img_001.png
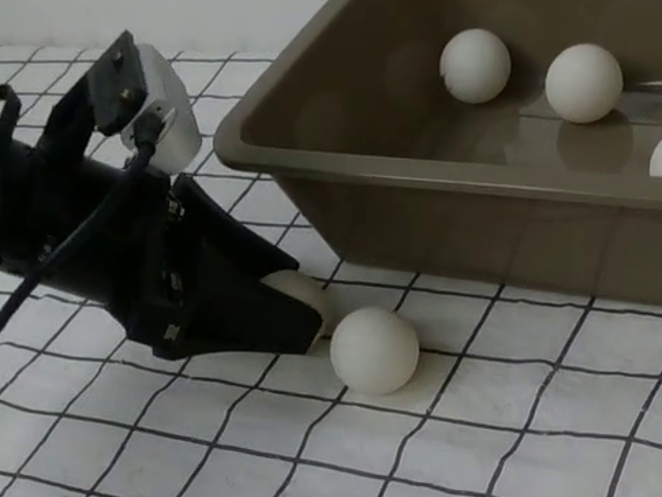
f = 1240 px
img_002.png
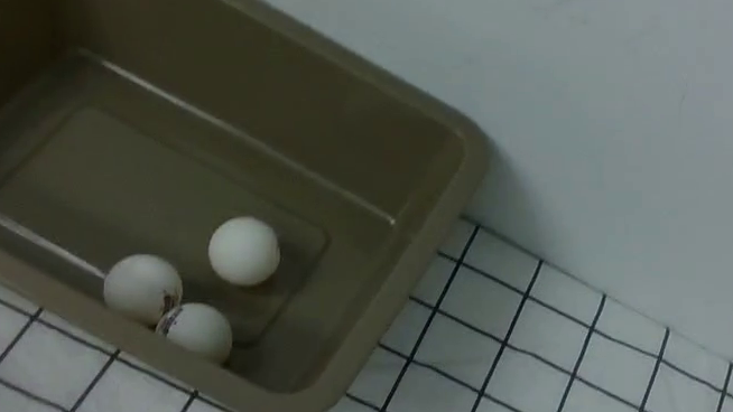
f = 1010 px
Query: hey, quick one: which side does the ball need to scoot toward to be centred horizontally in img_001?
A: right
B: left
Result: B
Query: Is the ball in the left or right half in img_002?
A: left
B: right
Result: A
